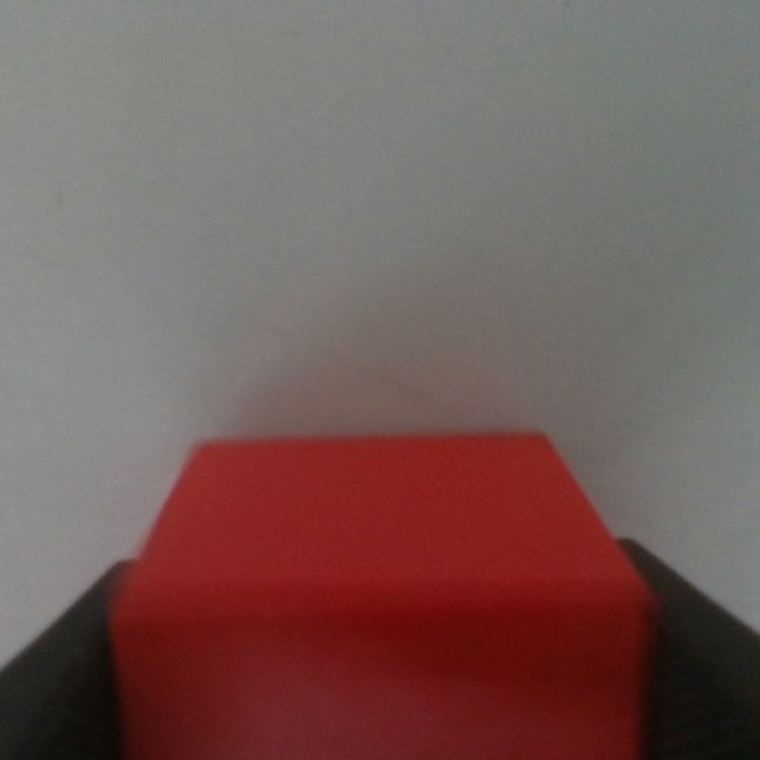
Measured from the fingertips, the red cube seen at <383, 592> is two centimetres away.
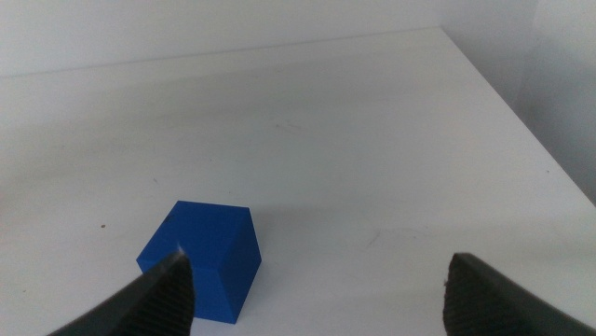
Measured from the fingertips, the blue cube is twelve centimetres away.
